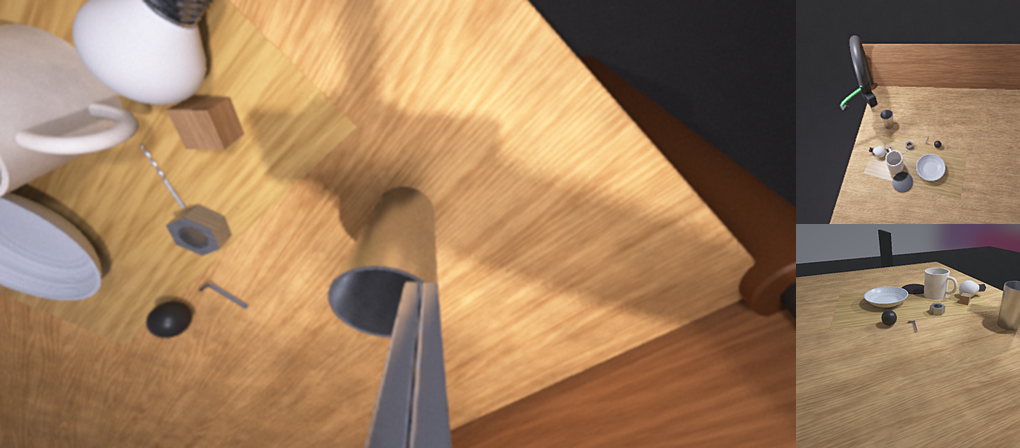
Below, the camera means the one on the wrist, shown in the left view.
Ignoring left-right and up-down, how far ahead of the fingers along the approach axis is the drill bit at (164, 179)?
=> 14.5 cm
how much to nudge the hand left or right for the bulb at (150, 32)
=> Left 14.1 cm
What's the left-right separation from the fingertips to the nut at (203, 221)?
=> Left 19.8 cm
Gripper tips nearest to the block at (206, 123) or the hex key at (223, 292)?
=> The block
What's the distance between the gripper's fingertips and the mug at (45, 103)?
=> 25.1 cm
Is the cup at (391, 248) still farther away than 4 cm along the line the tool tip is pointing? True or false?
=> True
